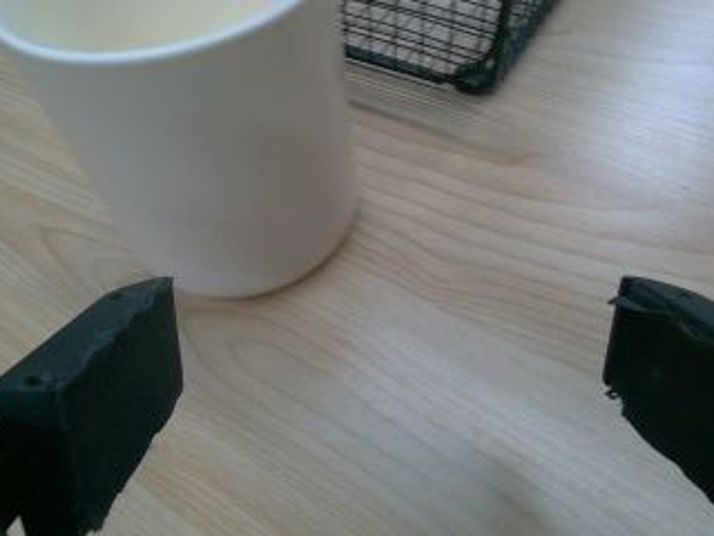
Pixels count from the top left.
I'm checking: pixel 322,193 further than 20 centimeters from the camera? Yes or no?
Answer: No
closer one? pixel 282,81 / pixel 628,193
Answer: It looks like pixel 282,81 is nearer.
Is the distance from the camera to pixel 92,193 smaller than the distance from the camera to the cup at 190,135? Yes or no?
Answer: No
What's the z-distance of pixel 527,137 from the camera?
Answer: 20.3 centimeters or so.
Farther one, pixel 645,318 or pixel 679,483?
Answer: That would be pixel 679,483.
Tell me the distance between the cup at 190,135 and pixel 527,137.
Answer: Around 14.8 centimeters, point to point.
